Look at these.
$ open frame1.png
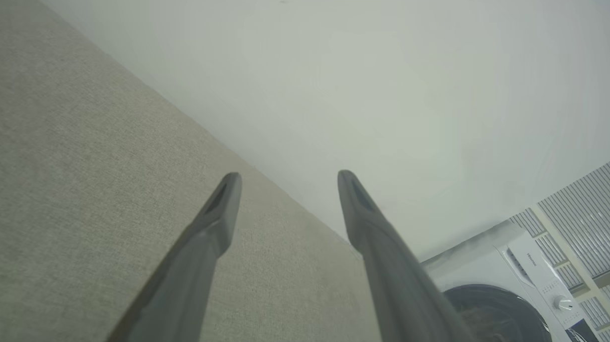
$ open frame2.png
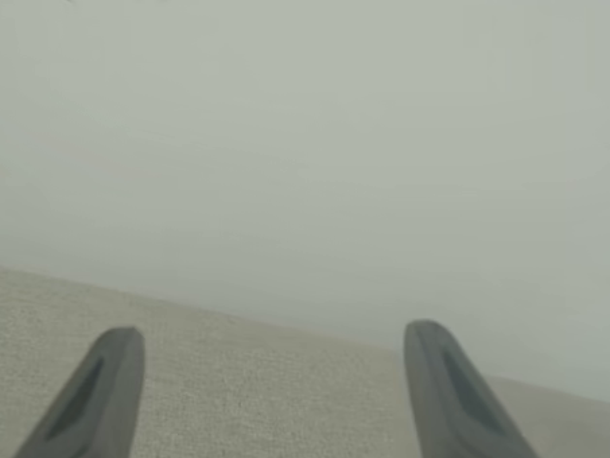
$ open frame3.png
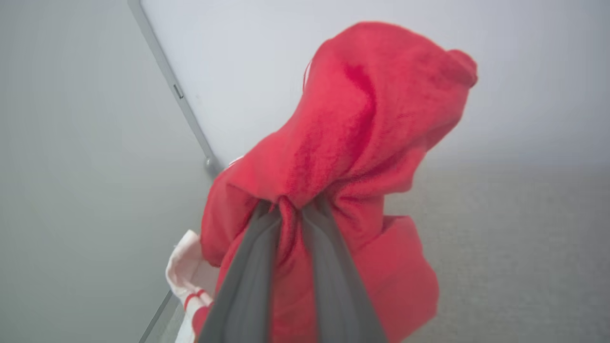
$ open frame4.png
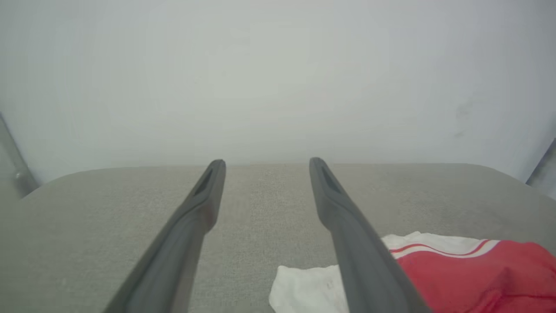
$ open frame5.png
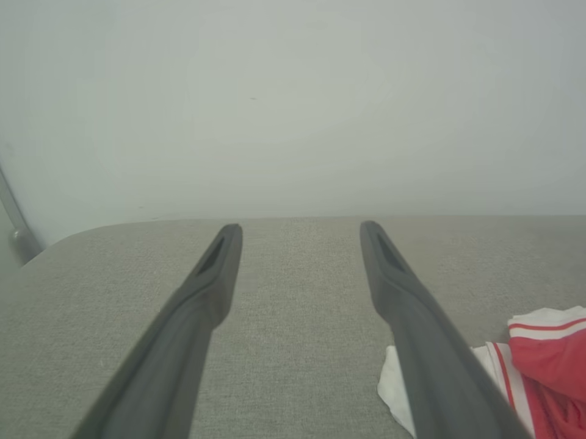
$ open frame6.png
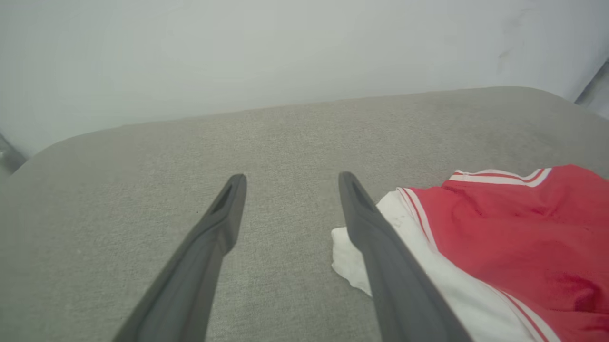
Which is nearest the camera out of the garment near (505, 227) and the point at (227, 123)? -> The garment near (505, 227).
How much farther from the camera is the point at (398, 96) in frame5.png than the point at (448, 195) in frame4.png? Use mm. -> 150 millimeters.
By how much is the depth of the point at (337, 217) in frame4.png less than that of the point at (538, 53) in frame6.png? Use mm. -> 623 millimeters.
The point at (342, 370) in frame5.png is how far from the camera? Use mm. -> ~238 millimeters.
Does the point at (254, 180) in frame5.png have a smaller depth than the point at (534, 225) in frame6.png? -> No.
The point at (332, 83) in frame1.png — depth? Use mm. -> ~611 millimeters.
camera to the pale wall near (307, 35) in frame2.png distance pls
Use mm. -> ~599 millimeters.
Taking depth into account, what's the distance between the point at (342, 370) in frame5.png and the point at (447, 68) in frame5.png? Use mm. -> ~558 millimeters.
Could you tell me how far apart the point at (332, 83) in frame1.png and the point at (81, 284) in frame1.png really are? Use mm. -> ~586 millimeters.
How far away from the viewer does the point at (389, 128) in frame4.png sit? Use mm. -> ~683 millimeters.
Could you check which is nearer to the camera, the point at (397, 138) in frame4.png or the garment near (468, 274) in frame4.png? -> The garment near (468, 274) in frame4.png.
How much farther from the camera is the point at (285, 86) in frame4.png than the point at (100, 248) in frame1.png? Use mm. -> 402 millimeters.
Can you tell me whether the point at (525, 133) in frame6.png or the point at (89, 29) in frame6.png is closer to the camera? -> The point at (525, 133) in frame6.png.
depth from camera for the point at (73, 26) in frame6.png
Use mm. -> ~434 millimeters.
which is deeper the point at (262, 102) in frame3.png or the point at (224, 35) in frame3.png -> The point at (262, 102) in frame3.png.
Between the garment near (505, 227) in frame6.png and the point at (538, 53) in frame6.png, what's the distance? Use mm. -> ~855 millimeters.
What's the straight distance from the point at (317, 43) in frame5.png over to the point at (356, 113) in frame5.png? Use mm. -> ~143 millimeters.
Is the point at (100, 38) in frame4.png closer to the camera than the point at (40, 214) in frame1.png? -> No.
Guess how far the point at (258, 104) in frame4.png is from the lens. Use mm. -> ~596 millimeters.
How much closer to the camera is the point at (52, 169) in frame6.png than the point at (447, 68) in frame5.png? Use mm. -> 210 millimeters.
